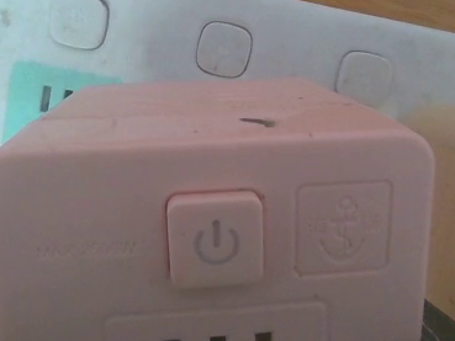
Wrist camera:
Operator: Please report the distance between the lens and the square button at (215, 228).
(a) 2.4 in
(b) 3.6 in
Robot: a
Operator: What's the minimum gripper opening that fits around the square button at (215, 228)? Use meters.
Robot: 0.012 m
